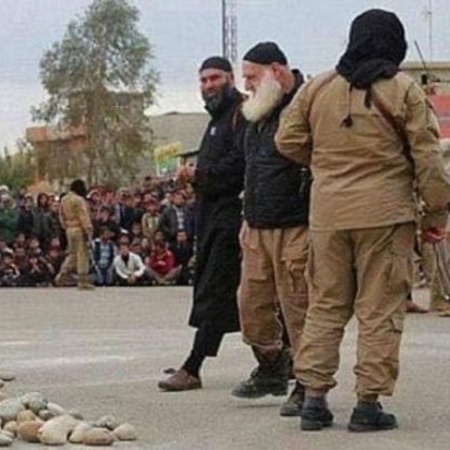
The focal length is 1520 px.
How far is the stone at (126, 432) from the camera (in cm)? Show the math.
Opposite edges: (112, 431), (137, 431)
Physical size ≈ 12.7 cm
Apparent size = 137 - 112 = 25 px
Distance = focal length × physical size / apparent size = 1520 × 12.7 / 25 = 772.2 cm
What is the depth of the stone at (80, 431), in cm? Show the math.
Opposite edges: (87, 422), (72, 442)
Physical size ≈ 12.8 cm
Apparent size = √((87 - 72)² + (442 - 422)²) = 25 px
Distance = focal length × physical size / apparent size = 1520 × 12.8 / 25 = 778.2 cm
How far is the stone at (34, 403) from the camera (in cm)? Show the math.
Opposite edges: (20, 401), (47, 401)
Physical size ≈ 14.9 cm
Apparent size = 47 - 20 = 27 px
Distance = focal length × physical size / apparent size = 1520 × 14.9 / 27 = 838.8 cm
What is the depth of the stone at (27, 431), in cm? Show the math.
Opposite edges: (16, 431), (39, 431)
Physical size ≈ 12.0 cm
Apparent size = 39 - 16 = 23 px
Distance = focal length × physical size / apparent size = 1520 × 12.0 / 23 = 793.0 cm
